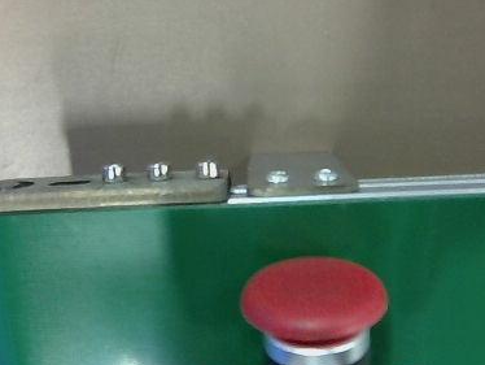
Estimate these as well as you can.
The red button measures 4.3 centimetres across.
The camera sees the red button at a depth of 17.7 centimetres.
